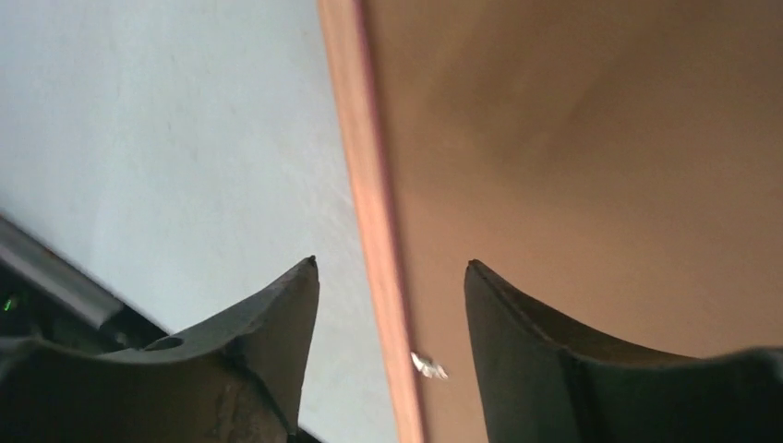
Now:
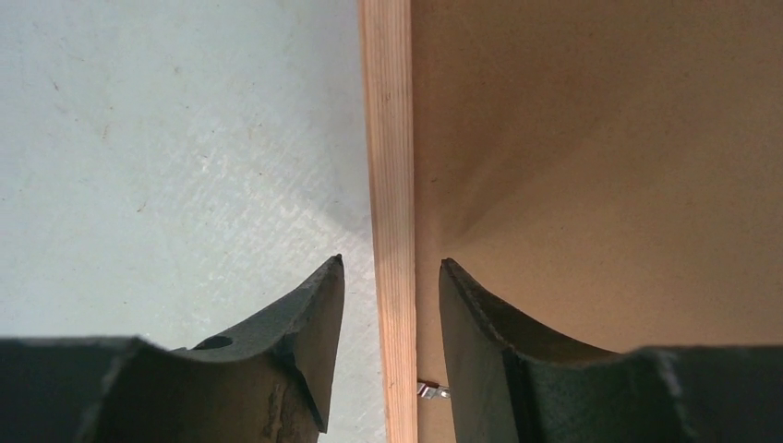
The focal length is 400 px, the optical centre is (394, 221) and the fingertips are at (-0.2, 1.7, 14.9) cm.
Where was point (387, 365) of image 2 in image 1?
[383, 340]
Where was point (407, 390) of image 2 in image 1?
[402, 361]
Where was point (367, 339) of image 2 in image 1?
[361, 315]
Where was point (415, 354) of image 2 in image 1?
[407, 331]
